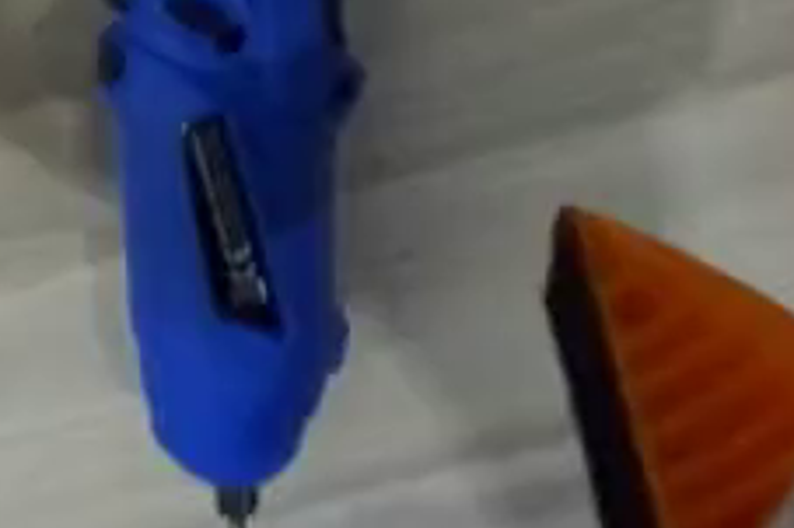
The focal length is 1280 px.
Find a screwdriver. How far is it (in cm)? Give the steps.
Location: (215, 103)
Edges: (99, 64), (347, 51)
Apparent size = sqrt((347 - 99)^2 + (64 - 51)^2) = 248 px
Actual size ≈ 5.1 cm
Distance from the camera = focal length * actual size / apparent size = 1280 * 5.1 / 248 = 26.3 cm
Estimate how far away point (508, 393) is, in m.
0.33
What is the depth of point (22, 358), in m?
0.32
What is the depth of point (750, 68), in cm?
30.1
